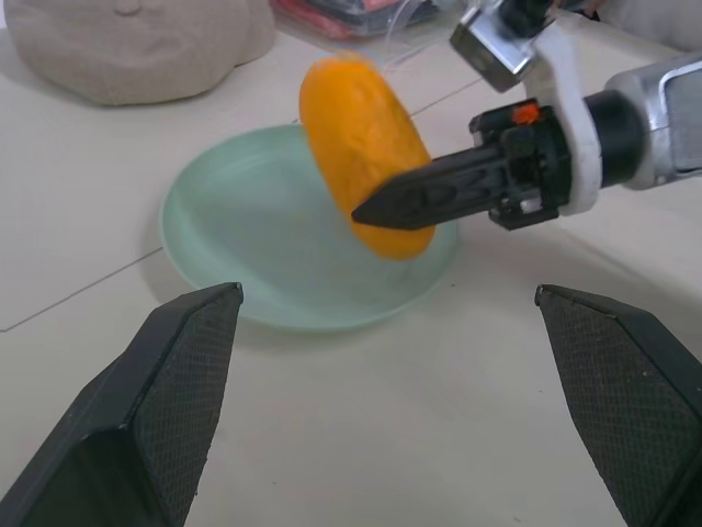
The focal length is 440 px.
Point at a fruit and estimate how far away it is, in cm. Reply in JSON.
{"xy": [368, 154], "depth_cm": 20.1}
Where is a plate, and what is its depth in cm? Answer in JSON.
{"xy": [242, 243], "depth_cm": 26.6}
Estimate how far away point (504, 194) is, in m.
0.190
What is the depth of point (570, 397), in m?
0.089
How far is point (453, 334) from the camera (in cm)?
23.5
